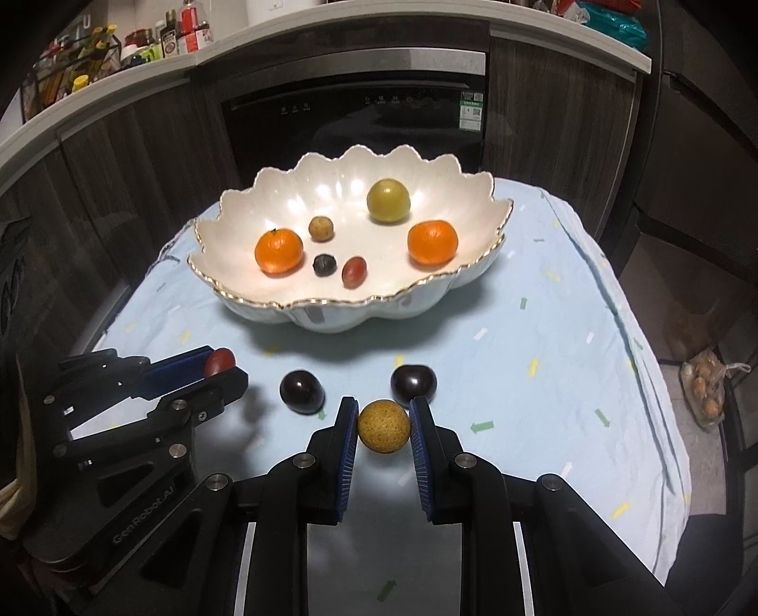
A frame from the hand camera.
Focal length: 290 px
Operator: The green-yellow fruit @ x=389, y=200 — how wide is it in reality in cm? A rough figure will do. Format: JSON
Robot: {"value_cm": 5}
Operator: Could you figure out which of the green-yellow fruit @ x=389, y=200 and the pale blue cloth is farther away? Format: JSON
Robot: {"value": "green-yellow fruit"}
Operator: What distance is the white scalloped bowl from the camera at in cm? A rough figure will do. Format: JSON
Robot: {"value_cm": 15}
